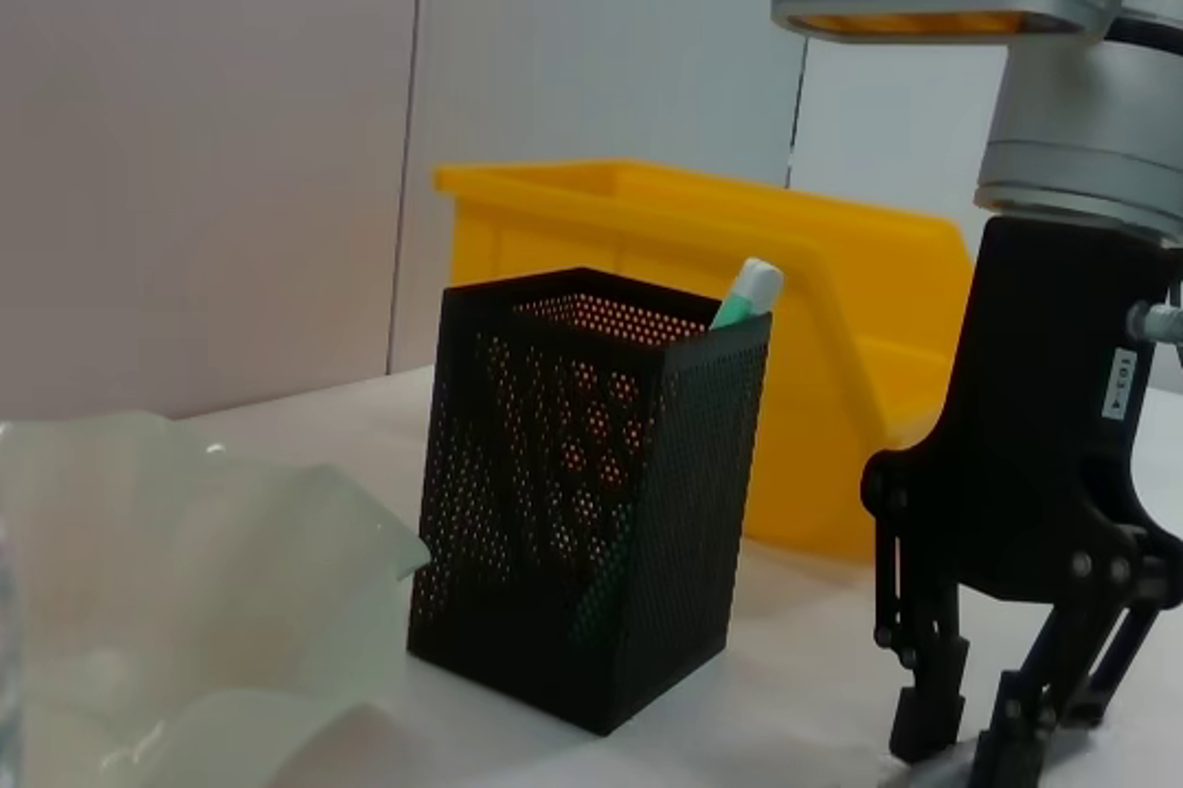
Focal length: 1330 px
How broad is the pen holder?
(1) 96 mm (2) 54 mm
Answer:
1
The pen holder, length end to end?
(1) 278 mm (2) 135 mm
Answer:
2
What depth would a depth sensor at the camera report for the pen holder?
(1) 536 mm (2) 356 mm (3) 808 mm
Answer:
2
